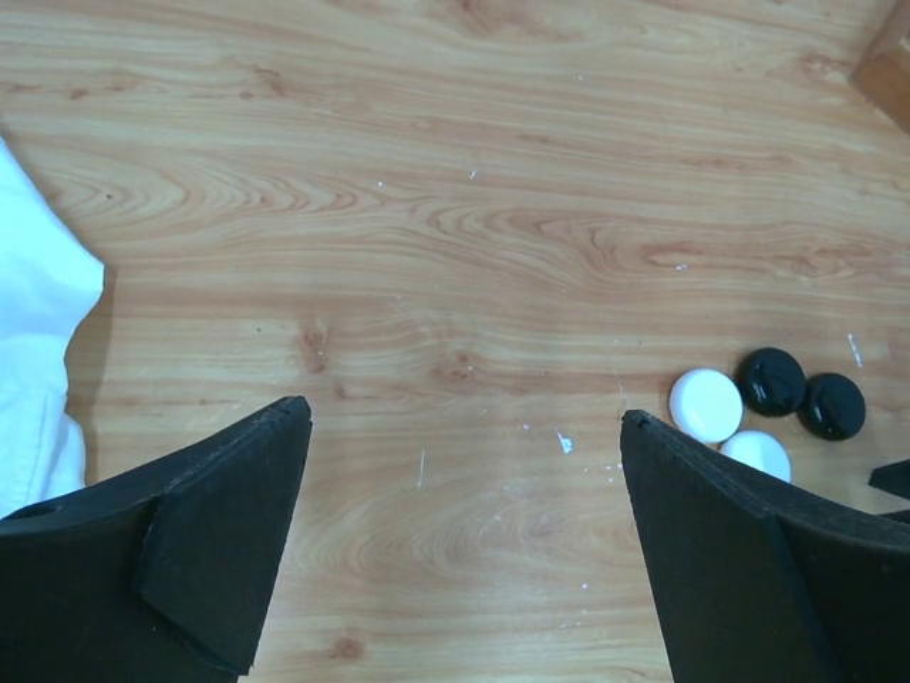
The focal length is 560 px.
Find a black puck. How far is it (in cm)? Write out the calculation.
Location: (832, 413)
Edges: (825, 438), (844, 376)
Size in pixels = √((844 − 825)² + (438 − 376)²) = 65 px
Real size ≈ 4.8 cm
Distance = focal length × real size / size in pixels = 560 × 4.8 / 65 = 41.4 cm
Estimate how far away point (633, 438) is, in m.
0.137
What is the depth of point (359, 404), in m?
0.331
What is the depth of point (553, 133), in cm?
40.4
